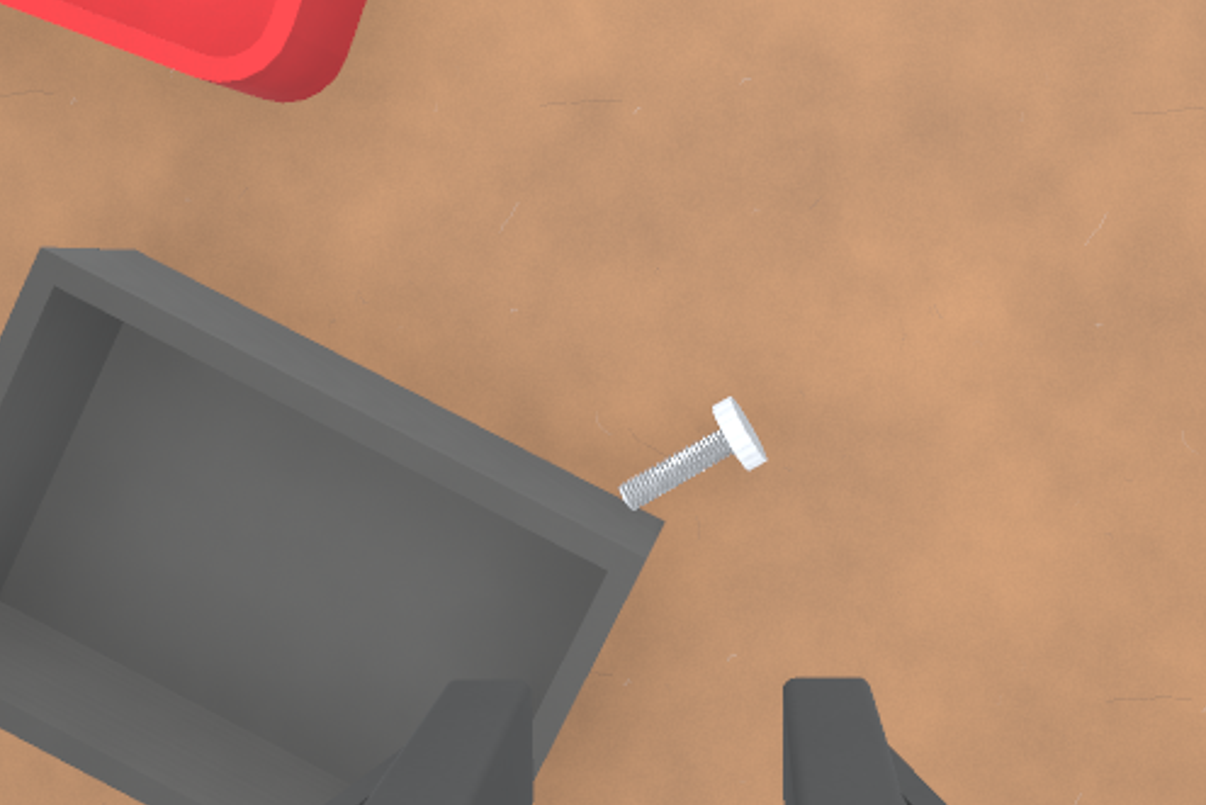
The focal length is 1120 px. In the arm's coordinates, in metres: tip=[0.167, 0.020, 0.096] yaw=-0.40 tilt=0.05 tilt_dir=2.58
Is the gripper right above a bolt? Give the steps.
Bolt: at (699, 456)
Where the gripper would land: (733, 473)
Offset right in the picture: about -0.008 m
Offset up in the picture: about 0.007 m
Picture right, in the arm's axes = (cos(yaw), sin(yaw)) = (cos(-0.40), sin(-0.40)) = (0.921, -0.389)
Picture up, in the arm's axes = (-sin(yaw), cos(yaw)) = (0.389, 0.921)
Move = offset right * picture right + offset up * picture up = -0.008 * (0.921, -0.389) + 0.007 * (0.389, 0.921) = (-0.005, 0.010) m
Target = tip + move = (0.167, 0.020) + (-0.005, 0.010) = (0.162, 0.030) m
Length of the move = sqrt((-0.005)^2 + 0.010^2) = 0.011 m
Lined up (within 0.02 m)? 0.011 < 0.02, so yes
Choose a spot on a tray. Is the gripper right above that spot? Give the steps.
Tray: at (234, 553)
Where the gripper would land: (733, 473)
Offset right in the picture: about -0.137 m
Offset up in the picture: about -0.022 m
Picture right, in the arm's axes = (cos(yaw), sin(yaw)) = (cos(-0.40), sin(-0.40)) = (0.921, -0.389)
Picture up, in the arm's axes = (-sin(yaw), cos(yaw)) = (0.389, 0.921)
Move = offset right * picture right + offset up * picture up = -0.137 * (0.921, -0.389) + (-0.022) * (0.389, 0.921) = (-0.135, 0.033) m
Target = tip + move = (0.167, 0.020) + (-0.135, 0.033) = (0.032, 0.053) m
Length of the move = sqrt((-0.135)^2 + 0.033^2) = 0.139 m
Lined up (within 0.02 m)? 0.139 >= 0.02, so no
